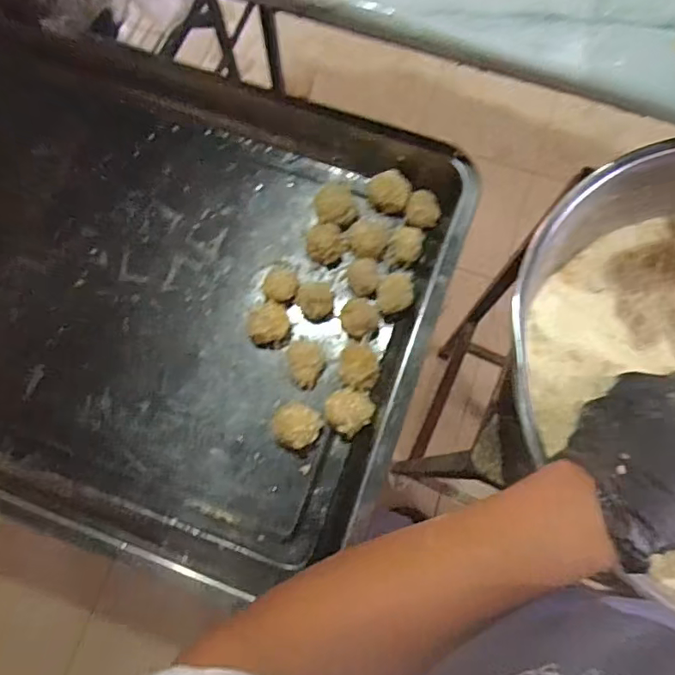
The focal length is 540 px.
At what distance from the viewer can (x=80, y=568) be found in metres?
1.304

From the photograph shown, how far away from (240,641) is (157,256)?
328 millimetres

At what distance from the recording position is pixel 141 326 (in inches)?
18.29

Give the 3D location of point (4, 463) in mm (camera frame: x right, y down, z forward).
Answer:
(-261, 99, 421)

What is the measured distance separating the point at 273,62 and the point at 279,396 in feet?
3.297

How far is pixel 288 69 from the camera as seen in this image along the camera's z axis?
131.4 cm

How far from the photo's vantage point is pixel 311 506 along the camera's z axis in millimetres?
422

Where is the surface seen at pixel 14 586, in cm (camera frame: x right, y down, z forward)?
(-72.9, 56.3, 121.4)

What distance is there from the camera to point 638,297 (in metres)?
0.411

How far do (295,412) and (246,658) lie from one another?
0.185 meters

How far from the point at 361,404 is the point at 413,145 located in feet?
0.745

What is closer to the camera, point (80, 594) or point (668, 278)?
point (668, 278)

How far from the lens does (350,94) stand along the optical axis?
139.5cm

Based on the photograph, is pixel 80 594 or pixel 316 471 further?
pixel 80 594

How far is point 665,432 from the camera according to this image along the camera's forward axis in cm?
29.8

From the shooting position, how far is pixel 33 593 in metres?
1.214

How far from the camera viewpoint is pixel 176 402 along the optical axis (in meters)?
0.449

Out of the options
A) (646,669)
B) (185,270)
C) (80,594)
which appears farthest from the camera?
(80,594)

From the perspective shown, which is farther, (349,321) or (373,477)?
(349,321)

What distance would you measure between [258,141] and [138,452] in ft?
0.971

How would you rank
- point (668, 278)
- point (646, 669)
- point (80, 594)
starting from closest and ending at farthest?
point (646, 669) < point (668, 278) < point (80, 594)

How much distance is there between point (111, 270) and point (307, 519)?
0.275 meters

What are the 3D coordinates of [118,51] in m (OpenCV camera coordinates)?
(-0.205, -0.268, 0.506)
